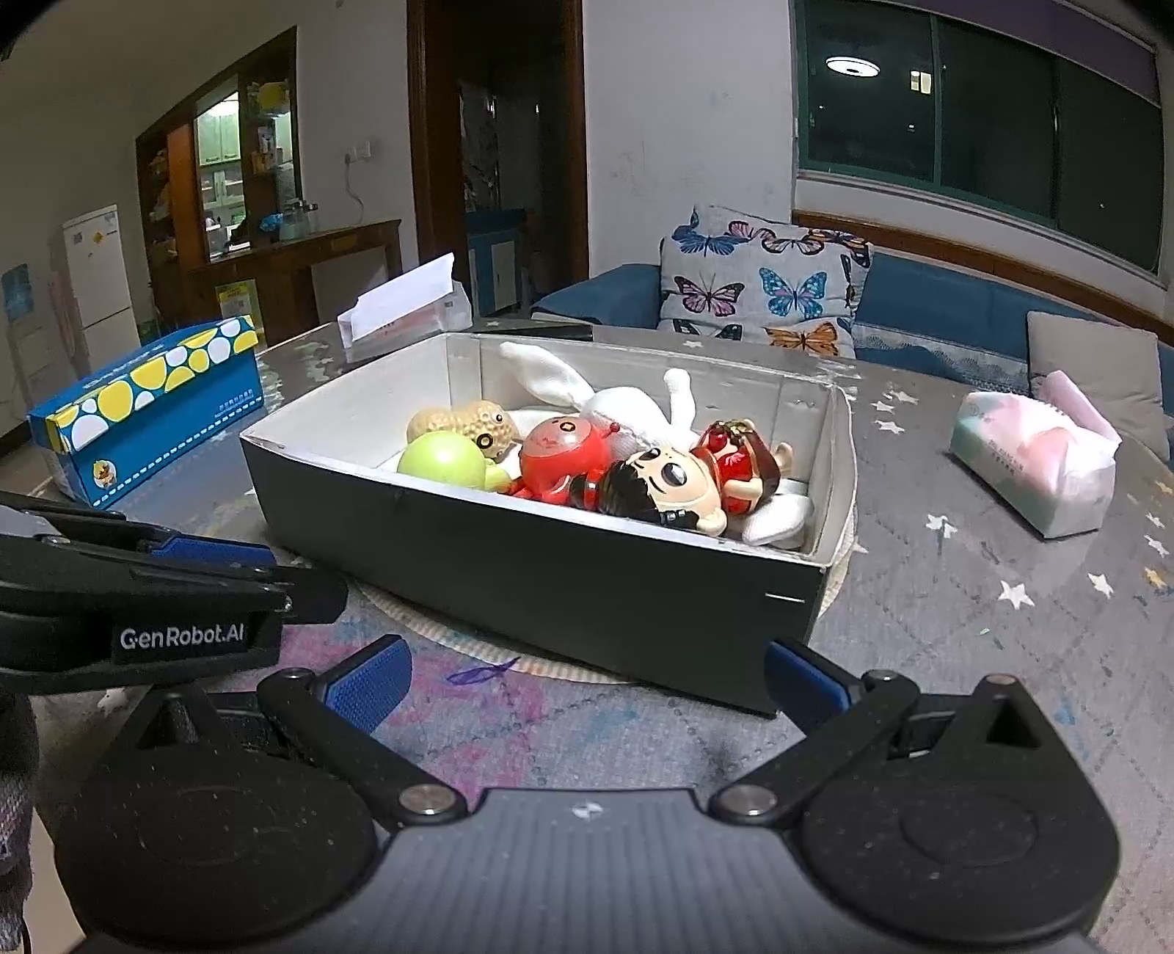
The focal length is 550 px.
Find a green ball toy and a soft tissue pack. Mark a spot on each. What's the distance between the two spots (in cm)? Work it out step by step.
Green ball toy: at (450, 459), depth ≈ 26.5 cm
Soft tissue pack: at (1045, 455), depth ≈ 25.7 cm
Offset in the image plane ≈ 36.3 cm
Depth offset = 26.5 - 25.7 = 0.8 cm
Distance = √(offset in the image plane² + depth offset²) = √(36.3² + 0.8²) = 36.3 cm
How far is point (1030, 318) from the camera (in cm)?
129.4
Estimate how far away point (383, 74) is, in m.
1.817
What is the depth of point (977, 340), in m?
1.433
